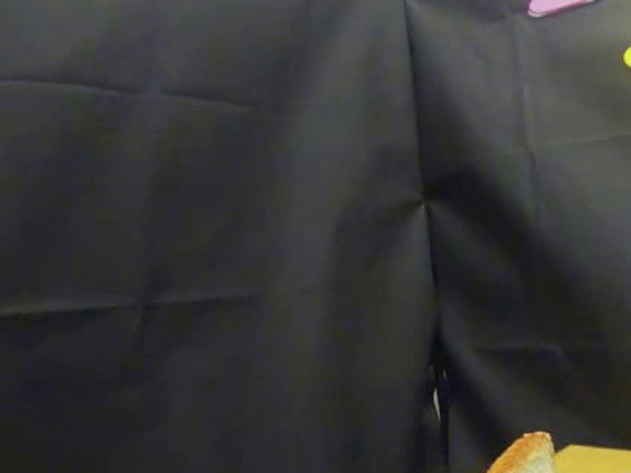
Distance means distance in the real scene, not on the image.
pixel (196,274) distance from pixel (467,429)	24.1 in
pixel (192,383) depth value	26.9 in
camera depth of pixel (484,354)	33.4 in
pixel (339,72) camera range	37.4 in
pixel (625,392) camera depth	24.4 in
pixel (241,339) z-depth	28.8 in
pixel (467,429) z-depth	34.5 in
